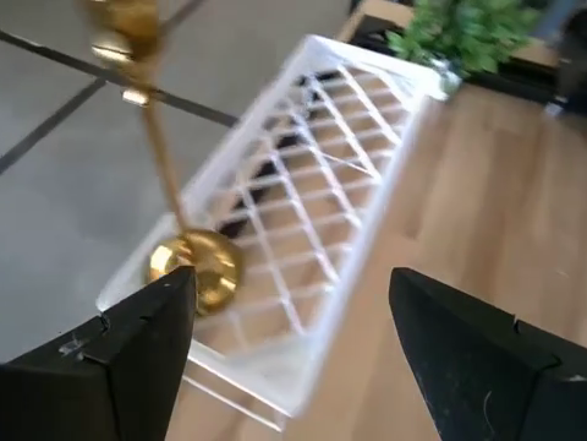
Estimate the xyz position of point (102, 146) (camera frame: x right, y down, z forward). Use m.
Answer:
(-0.844, -0.327, 1.678)

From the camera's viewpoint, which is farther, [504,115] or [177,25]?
[177,25]

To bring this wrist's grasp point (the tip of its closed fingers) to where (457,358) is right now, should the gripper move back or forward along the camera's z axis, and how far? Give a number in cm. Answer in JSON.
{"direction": "back", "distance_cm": 3.0}

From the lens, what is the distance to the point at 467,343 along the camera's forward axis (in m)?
0.08

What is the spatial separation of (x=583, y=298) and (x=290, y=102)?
0.38 meters

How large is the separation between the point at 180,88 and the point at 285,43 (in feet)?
2.20

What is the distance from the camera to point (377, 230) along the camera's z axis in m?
0.48

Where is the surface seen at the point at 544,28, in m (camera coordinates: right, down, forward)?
(0.452, -0.346, 0.753)

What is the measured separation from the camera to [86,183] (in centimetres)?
156.0

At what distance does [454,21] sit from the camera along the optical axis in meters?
0.52

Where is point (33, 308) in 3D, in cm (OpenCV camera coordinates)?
(-87.7, 29.6, 125.6)

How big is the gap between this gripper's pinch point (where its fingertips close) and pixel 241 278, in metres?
0.16

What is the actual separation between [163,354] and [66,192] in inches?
67.15

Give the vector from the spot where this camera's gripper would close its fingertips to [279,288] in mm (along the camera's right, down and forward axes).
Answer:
(-16, 53, 317)

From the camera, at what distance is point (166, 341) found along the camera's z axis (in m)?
0.08

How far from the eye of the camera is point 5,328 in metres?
1.21

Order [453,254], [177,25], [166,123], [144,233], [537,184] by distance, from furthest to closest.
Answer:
[177,25]
[166,123]
[144,233]
[537,184]
[453,254]

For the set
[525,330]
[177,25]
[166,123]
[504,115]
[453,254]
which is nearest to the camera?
[525,330]

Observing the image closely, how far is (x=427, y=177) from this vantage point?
0.53 metres

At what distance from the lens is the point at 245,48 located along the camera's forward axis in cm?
214.8

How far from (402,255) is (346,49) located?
0.23 meters

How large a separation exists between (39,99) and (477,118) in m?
1.98

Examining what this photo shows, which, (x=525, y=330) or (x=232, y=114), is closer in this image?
(x=525, y=330)

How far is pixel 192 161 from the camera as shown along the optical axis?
5.448 ft

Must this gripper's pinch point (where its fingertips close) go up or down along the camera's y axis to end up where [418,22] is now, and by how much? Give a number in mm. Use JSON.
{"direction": "up", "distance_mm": 287}

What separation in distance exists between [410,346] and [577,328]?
0.43m

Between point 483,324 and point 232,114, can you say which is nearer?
point 483,324
